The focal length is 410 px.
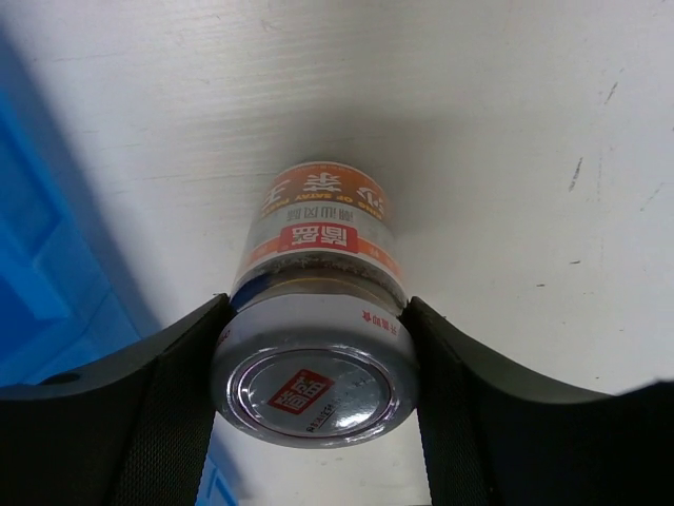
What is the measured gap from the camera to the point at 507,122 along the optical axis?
0.182m

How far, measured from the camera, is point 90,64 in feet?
0.550

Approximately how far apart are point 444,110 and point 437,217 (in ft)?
0.180

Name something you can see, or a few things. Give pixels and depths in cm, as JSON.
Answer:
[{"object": "pale lid", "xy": [316, 390], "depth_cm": 11.3}]

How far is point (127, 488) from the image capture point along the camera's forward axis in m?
0.078

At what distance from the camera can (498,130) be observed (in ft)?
0.604

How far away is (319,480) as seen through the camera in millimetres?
393

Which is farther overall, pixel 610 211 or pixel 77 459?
pixel 610 211

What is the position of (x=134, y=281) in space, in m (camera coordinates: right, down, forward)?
(-0.118, 0.013, 0.238)

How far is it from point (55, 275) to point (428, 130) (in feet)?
0.562

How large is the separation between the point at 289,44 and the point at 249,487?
0.397m

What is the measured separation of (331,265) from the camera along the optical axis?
124mm

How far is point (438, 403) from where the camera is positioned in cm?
10.2

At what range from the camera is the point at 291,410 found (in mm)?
119

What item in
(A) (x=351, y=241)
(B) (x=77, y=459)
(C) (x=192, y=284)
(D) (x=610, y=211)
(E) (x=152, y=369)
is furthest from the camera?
(C) (x=192, y=284)

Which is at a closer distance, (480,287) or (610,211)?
(610,211)

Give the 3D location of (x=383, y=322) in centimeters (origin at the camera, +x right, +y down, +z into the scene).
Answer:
(1.2, 1.7, 11.0)

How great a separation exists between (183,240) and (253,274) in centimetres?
11.2
